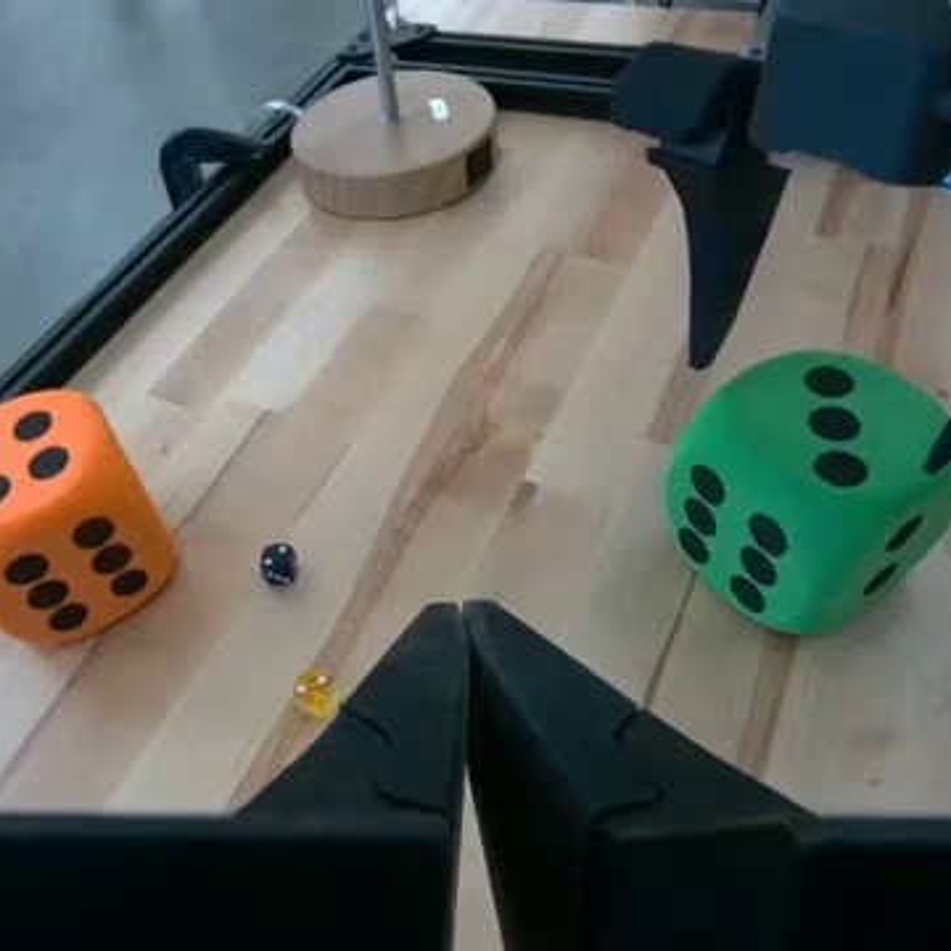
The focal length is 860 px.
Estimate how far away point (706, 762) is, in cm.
6.6
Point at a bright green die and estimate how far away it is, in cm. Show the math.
Position in the image: (809, 511)
Opposite edges: (709, 585), (911, 383)
Span in the image = √((911 - 709)² + (585 - 383)²) = 286 px
True span ≈ 10.2 cm
Depth = focal length × true span / span in the image = 860 × 10.2 / 286 = 30.7 cm
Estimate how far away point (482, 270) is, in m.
0.51
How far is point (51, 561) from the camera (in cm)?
34.1
